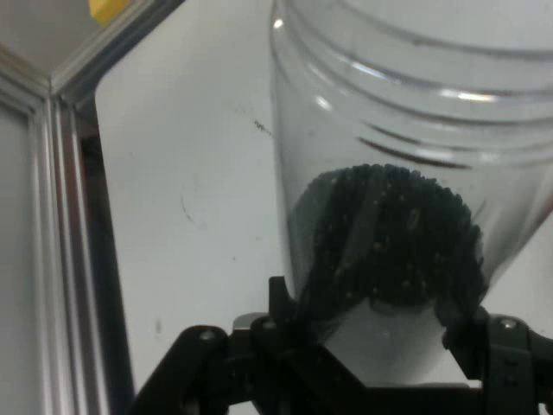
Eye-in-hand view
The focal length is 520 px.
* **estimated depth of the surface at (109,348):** 60.1cm.
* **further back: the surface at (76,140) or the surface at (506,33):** The surface at (76,140).
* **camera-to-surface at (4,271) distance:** 67.2cm.
